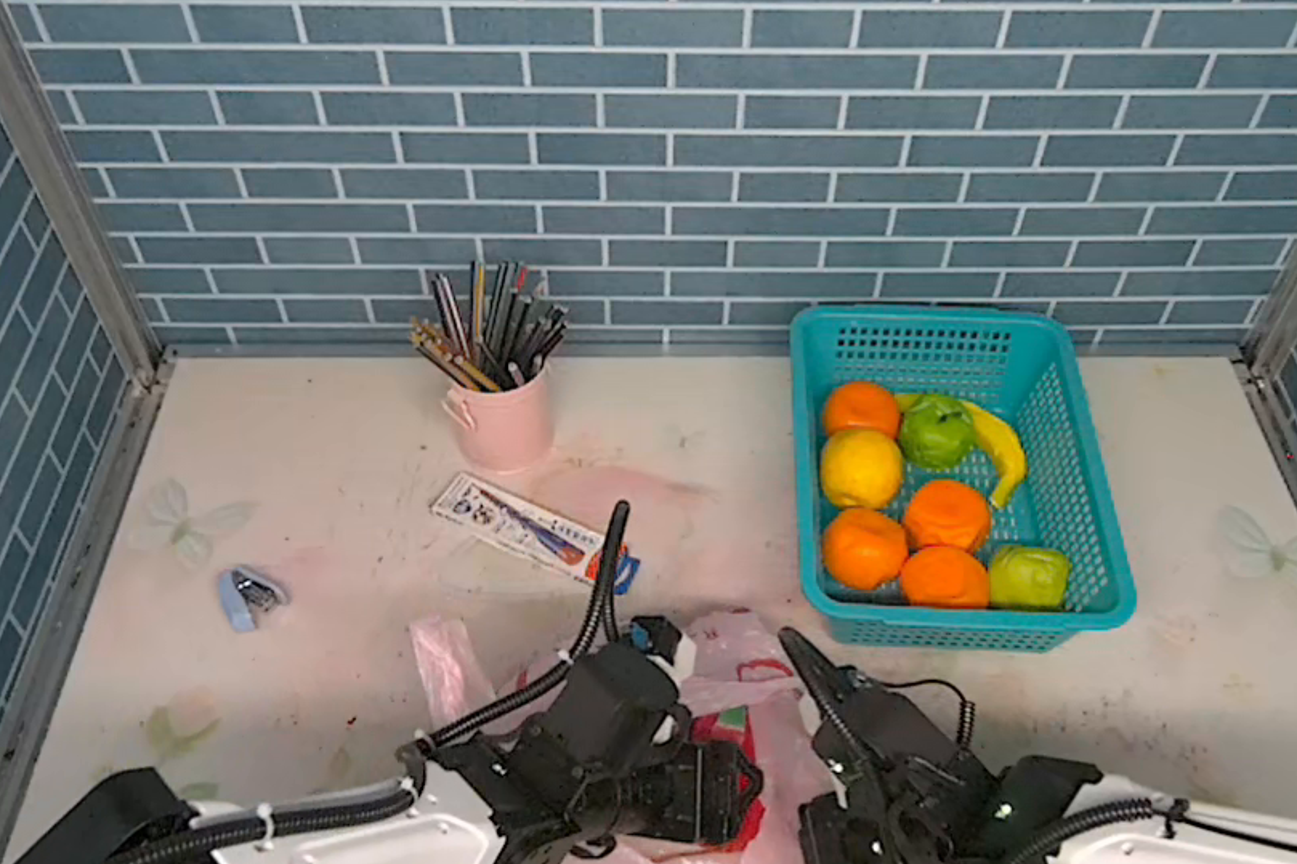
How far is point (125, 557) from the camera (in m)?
1.080
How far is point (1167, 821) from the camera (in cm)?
56.2
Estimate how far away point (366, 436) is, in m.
1.164
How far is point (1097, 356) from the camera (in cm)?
128.5
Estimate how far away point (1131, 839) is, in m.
0.577
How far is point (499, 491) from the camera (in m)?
1.105
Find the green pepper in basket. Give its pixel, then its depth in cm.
(938, 427), 109.7 cm
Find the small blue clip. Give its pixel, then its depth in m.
(244, 592), 1.025 m
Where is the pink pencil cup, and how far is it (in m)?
(501, 432), 1.081 m
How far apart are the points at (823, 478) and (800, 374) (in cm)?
9.9
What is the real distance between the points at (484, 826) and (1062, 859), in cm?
29.5
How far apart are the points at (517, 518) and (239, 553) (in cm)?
25.5
